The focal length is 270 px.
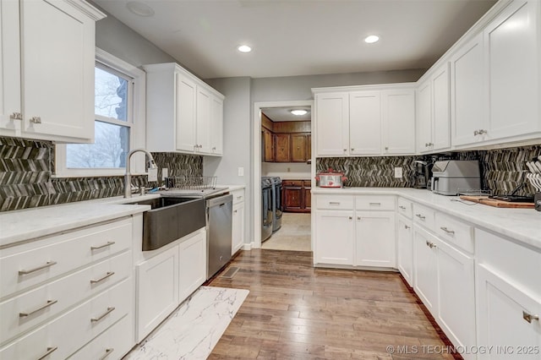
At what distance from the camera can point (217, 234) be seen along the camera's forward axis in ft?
9.53

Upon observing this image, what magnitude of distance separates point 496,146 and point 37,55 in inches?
117

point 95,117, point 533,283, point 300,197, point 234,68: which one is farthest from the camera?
point 300,197

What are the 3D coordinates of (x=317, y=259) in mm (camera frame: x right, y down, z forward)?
(546, 919, 3154)

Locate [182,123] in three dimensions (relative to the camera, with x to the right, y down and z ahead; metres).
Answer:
(-0.94, -0.60, 2.88)

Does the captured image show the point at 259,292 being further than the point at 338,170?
No

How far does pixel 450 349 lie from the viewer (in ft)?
5.58

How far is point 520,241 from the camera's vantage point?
1.06 meters

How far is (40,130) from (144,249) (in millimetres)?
880

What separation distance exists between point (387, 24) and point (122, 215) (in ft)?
8.78

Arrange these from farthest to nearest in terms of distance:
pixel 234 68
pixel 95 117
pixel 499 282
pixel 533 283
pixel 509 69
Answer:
pixel 234 68 > pixel 95 117 > pixel 509 69 > pixel 499 282 > pixel 533 283

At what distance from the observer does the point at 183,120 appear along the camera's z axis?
2.90 metres

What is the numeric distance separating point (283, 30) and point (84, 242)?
7.83ft

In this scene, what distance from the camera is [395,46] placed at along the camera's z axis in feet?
9.53

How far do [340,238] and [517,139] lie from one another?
6.20 feet

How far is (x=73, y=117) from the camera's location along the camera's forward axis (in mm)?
1640

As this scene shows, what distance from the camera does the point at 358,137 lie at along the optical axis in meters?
3.39

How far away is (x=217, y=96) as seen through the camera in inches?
146

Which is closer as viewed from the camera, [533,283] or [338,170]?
[533,283]

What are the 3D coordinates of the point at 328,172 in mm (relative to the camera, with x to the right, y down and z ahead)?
(759, -94, 3555)

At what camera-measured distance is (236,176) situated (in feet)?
12.9

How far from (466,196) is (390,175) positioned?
1585 mm

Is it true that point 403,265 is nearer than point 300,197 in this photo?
Yes
